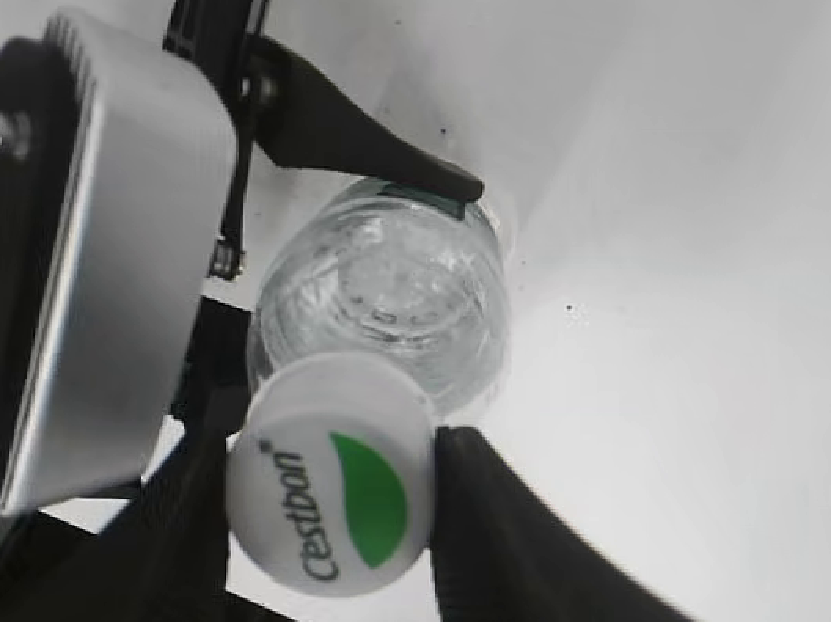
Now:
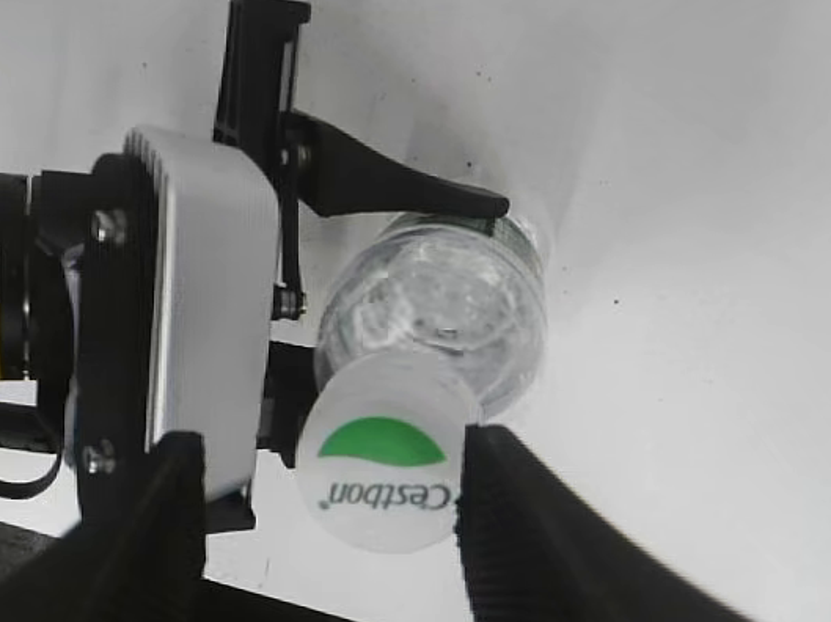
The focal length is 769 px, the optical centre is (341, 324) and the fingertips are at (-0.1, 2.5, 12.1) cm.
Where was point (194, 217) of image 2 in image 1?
[124, 141]
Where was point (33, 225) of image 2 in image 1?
out of view
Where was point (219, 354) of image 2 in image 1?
[133, 321]
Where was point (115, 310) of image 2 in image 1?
[2, 244]
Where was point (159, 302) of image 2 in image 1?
[62, 243]
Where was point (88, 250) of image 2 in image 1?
out of view
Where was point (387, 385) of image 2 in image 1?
[340, 398]
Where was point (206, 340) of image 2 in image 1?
[119, 302]
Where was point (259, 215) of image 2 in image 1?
[211, 156]
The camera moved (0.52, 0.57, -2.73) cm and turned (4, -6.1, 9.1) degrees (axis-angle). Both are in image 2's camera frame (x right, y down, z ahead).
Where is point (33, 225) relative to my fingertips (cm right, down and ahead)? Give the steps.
Match in image 1: out of view, so can't triangulate
Estimated depth: about 19.2 cm
Right of the camera = (x - centre x) * depth / focal length = (33 - 341) * 19.2 / 769 = -7.7 cm
Down from the camera = (y - centre y) * depth / focal length = (225 - 324) * 19.2 / 769 = -2.5 cm
Offset = (right, down, depth) - fingertips = (-7.7, -2.5, 19.2) - (-0.1, 2.5, 12.1) = (-7.6, -5.0, 7.1) cm
If I closed now, would that point be between the fingertips? no
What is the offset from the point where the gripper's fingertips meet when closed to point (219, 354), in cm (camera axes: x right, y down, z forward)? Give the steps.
Match in image 1: (133, 321)
Lens distortion: small
Without the rotation = (133, 321) rotated by (-4, 6.1, -9.1) degrees = (224, 400)
Shift in y = 400 - 354 = 46 px
Pixels from centre = 400 - 324 = 76 px
Depth = (focal length * move down - pixels from centre * move ahead) / shift = (769 * 0.57 - 76 * (-2.73)) / 46 = (438.33 - (-207.48)) / 46 = 645.81 / 46 = 14.0 cm
Right of the camera = (x - centre x) * depth / focal length = (219 - 341) * 14.0 / 769 = -2.2 cm
Down from the camera = (y - centre y) * depth / focal length = (354 - 324) * 14.0 / 769 = 0.5 cm
Offset = (right, down, depth) - fingertips = (-2.2, 0.5, 14.0) - (-0.1, 2.5, 12.1) = (-2.1, -2.0, 1.9) cm
If I closed now, would that point be between the fingertips? no
